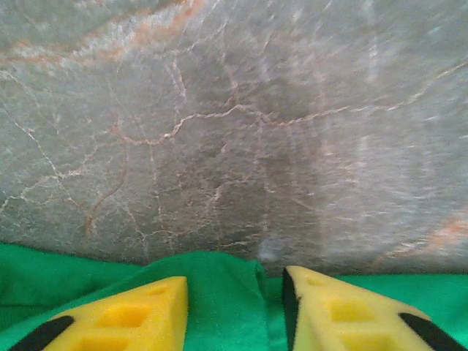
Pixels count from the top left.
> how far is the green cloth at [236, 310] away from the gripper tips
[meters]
My estimate: 0.009 meters.
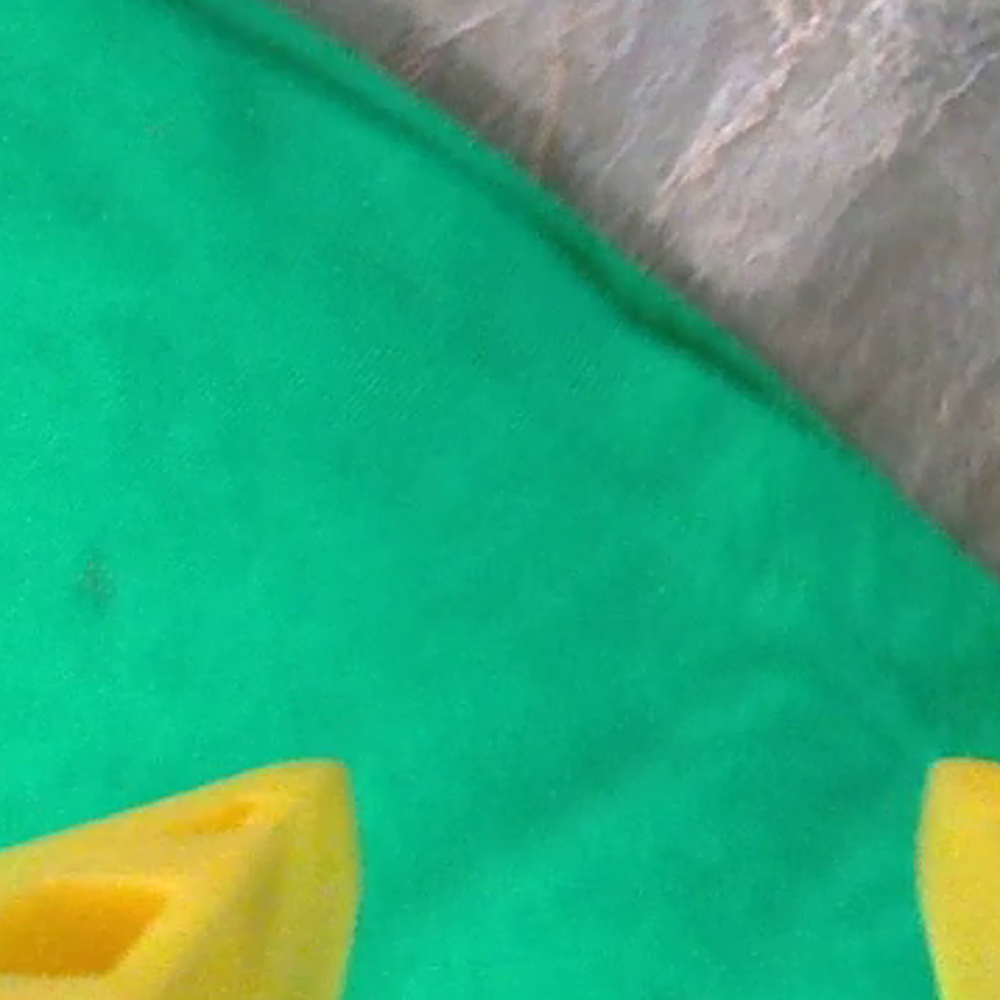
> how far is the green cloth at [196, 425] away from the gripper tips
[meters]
My estimate: 0.070 meters.
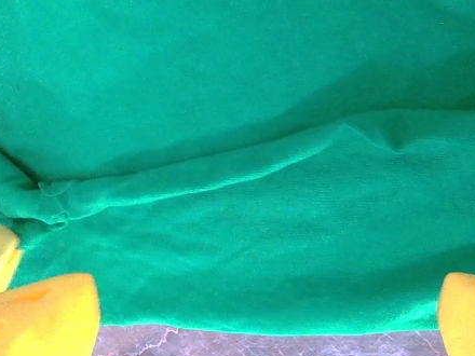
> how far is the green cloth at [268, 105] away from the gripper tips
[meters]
My estimate: 0.081 meters.
